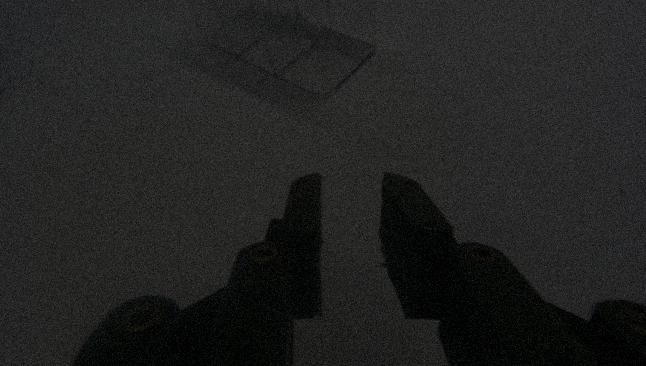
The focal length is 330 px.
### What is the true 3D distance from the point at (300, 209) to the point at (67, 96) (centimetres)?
roughly 26 centimetres

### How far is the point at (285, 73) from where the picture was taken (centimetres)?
roughly 22 centimetres

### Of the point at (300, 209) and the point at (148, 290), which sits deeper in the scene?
the point at (148, 290)

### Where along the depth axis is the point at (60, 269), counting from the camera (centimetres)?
roughly 17 centimetres

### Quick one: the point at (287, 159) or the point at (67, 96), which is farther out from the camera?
the point at (67, 96)

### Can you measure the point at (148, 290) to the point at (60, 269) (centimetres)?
roughly 6 centimetres

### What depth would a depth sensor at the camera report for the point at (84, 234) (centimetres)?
roughly 18 centimetres

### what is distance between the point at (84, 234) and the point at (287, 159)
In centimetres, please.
roughly 12 centimetres

